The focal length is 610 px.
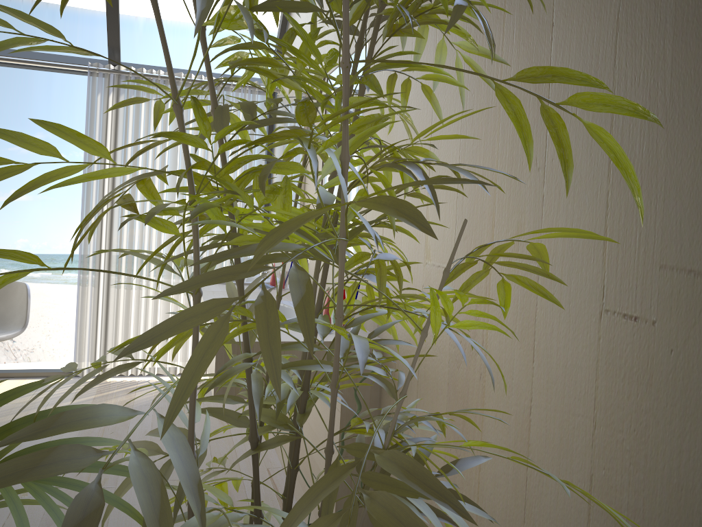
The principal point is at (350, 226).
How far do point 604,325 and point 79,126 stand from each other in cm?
1430

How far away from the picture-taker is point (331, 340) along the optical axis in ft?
6.34

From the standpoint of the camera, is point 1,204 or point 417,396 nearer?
point 417,396

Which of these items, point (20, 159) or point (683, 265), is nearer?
point (683, 265)

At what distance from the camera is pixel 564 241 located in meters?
1.08

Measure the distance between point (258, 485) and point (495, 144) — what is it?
88cm

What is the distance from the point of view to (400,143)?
1.91m

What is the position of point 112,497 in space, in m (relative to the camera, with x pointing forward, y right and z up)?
(0.68, -0.27, -0.30)

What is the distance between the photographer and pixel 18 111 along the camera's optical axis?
1303 cm

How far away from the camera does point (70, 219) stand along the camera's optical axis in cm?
1349

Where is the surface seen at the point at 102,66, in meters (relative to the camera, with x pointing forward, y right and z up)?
(4.04, -1.65, 1.06)

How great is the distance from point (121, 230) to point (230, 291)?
332 cm

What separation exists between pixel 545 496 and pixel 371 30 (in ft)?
5.58

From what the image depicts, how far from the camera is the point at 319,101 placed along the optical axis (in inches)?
29.4

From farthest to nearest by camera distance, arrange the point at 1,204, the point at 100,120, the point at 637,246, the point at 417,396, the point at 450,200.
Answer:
the point at 1,204
the point at 100,120
the point at 417,396
the point at 450,200
the point at 637,246

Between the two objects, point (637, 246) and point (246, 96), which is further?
point (246, 96)

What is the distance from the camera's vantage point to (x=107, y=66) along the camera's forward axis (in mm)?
4015

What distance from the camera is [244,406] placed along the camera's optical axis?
865 mm

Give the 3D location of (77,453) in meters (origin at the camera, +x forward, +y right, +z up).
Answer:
(0.45, -0.20, -0.17)

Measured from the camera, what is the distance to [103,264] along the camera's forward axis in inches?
160

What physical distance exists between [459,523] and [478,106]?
38.8 inches

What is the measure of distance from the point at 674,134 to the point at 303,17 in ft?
9.95

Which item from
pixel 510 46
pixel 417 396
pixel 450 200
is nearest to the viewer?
pixel 510 46
